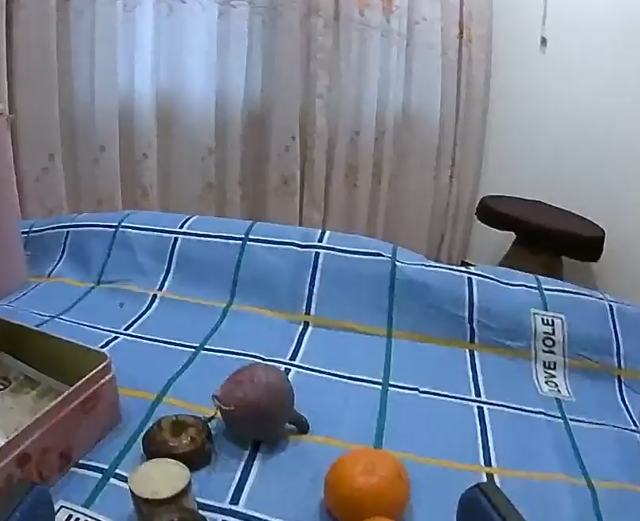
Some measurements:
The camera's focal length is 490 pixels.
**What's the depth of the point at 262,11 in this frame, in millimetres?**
around 1376mm

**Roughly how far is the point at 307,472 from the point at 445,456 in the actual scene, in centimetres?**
around 9.4cm

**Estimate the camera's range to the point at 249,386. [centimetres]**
around 28.4cm

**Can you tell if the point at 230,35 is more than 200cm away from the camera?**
nope

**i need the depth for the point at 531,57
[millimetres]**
around 2253mm

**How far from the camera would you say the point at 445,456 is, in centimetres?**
around 29.5cm

